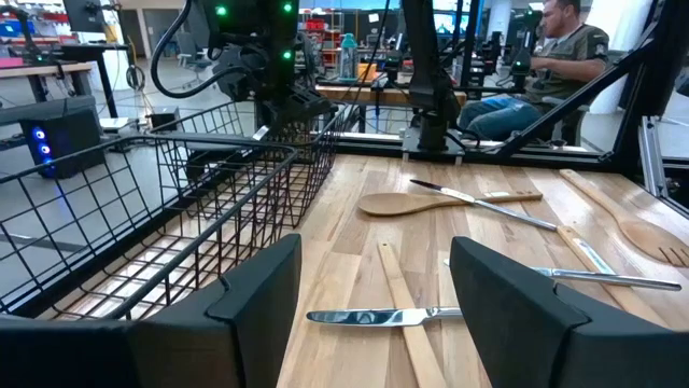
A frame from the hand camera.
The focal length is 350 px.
1. From the camera's perspective, does the knife near (381, 317) sit right or left of the hand?
Right
2. Is advancing the gripper 2.1 inches too little to take its fingertips up to the wooden handle near (424, 362)?
Yes
3. Given the location of the knife near (381, 317), what camera-frame translation (left/right, up/down, forward/back) would bring the wooden handle near (424, 362) to it? Report lengths in inches.
Left 1.2 inches, up 0.9 inches, forward 1.6 inches
